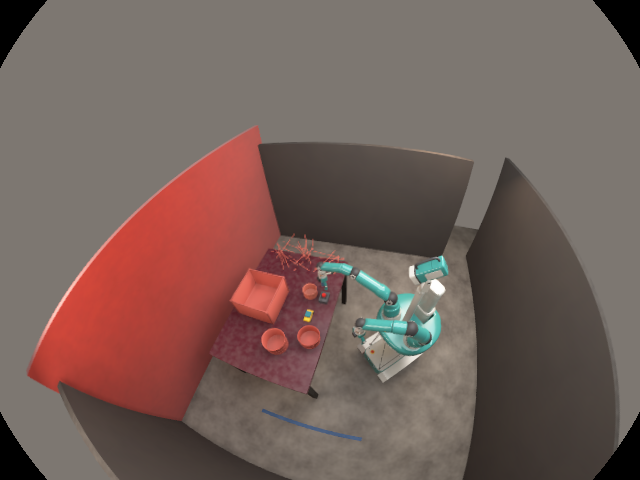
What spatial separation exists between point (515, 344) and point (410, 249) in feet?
6.60

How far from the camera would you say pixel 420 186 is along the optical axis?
2329 mm

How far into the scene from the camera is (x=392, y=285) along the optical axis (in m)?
2.76

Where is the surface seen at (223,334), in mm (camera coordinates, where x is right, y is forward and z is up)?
(-848, 1674, -831)

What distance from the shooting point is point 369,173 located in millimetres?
2435

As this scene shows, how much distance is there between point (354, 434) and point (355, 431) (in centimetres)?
3.4

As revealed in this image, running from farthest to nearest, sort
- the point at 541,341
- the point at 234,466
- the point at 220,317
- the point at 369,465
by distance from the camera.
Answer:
1. the point at 220,317
2. the point at 369,465
3. the point at 234,466
4. the point at 541,341

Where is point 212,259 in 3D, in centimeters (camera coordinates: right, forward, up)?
(-114.5, 213.6, -20.8)

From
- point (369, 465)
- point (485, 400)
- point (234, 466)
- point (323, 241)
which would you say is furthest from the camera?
point (323, 241)

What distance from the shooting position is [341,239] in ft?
10.89

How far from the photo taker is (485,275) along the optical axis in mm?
2174

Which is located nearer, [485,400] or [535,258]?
[535,258]

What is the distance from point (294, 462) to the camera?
131.3cm

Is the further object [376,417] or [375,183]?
[375,183]

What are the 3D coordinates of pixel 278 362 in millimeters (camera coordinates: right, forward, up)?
(-320, 1488, -945)

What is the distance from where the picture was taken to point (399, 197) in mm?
2525

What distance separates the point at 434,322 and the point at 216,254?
220.9 cm

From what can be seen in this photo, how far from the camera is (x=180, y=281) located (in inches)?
67.58

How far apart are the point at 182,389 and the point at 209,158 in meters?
2.46

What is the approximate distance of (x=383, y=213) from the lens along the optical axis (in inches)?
108.77

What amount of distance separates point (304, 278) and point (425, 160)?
1795mm

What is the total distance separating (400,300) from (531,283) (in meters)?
1.25

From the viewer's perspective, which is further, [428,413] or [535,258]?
[428,413]
